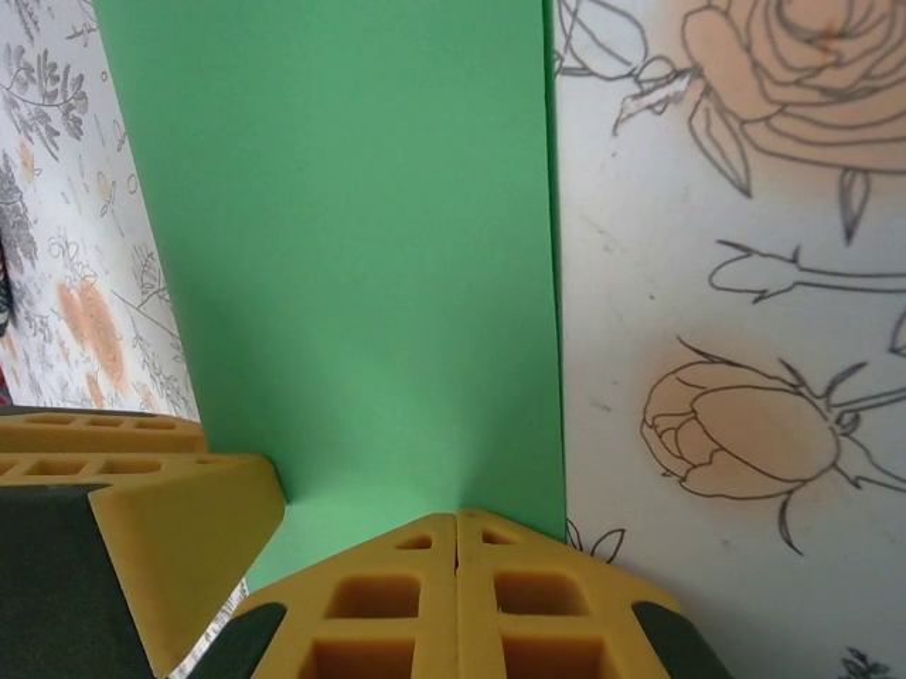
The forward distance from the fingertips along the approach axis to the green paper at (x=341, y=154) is 0.7 in.
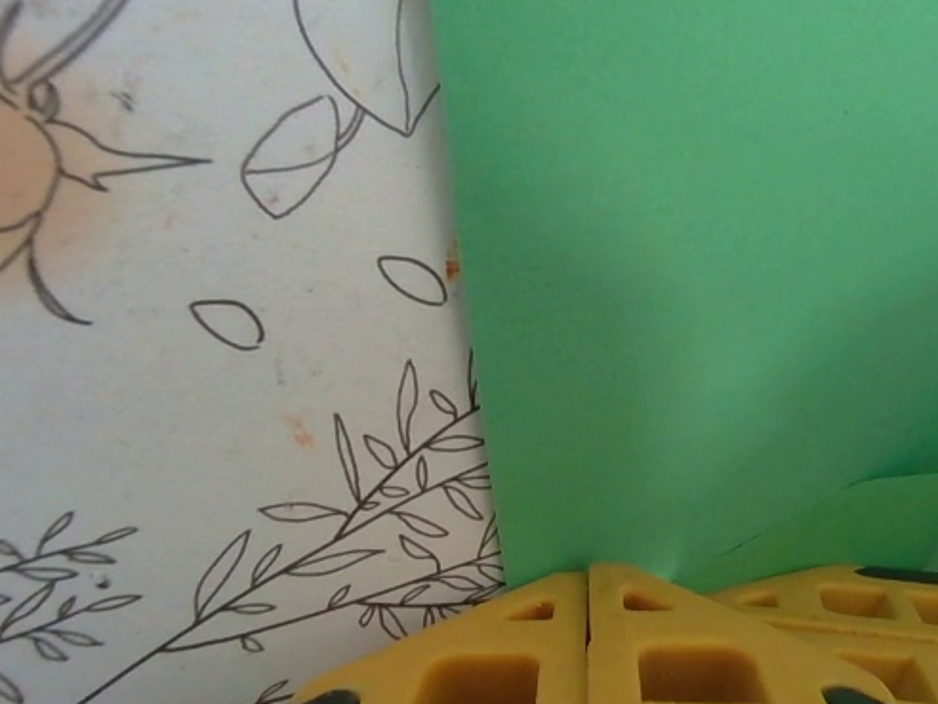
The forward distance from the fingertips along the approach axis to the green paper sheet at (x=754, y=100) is 0.4 in.
